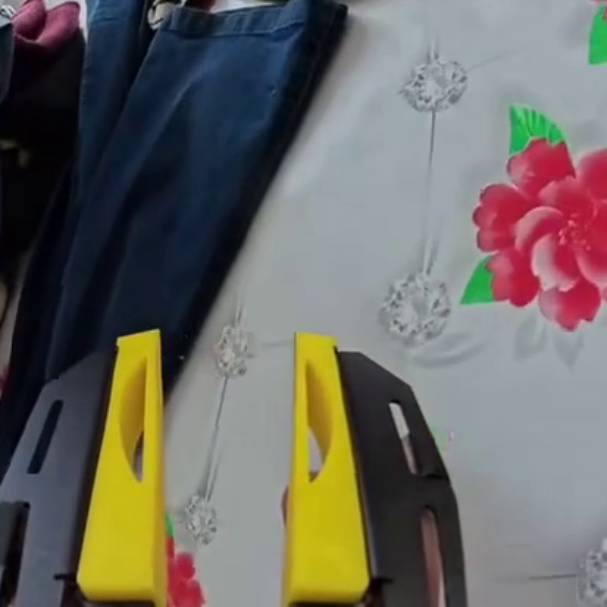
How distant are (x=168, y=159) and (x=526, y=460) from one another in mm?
261

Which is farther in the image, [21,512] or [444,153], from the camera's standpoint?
[444,153]

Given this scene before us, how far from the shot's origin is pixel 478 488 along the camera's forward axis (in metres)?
0.141

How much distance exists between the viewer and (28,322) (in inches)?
13.87

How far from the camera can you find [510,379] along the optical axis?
0.144m

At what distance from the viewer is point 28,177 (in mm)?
364

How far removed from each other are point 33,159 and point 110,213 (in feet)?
0.578

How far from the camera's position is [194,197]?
245 millimetres

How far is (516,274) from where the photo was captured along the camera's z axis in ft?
0.491

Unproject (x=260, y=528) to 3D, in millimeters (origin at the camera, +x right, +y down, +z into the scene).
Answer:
(-18, 115, 193)

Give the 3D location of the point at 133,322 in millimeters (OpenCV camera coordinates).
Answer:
(-114, 12, 261)

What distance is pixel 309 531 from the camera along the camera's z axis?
0.217 ft

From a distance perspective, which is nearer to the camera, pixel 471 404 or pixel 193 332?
pixel 471 404

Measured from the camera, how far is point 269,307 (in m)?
0.213

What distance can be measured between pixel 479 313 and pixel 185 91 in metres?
0.238

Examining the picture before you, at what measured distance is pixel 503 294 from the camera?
151 mm

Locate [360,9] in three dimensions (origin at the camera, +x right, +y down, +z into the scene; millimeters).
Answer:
(41, -165, 206)

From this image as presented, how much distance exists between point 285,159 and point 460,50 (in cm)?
10.6

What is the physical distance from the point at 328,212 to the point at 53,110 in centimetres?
31.4

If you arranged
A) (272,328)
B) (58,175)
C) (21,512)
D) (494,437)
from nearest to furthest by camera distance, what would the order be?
(21,512) → (494,437) → (272,328) → (58,175)

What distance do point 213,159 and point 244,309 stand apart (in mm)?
94

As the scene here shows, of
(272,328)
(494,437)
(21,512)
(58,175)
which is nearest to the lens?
(21,512)

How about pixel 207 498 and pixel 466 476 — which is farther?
pixel 207 498
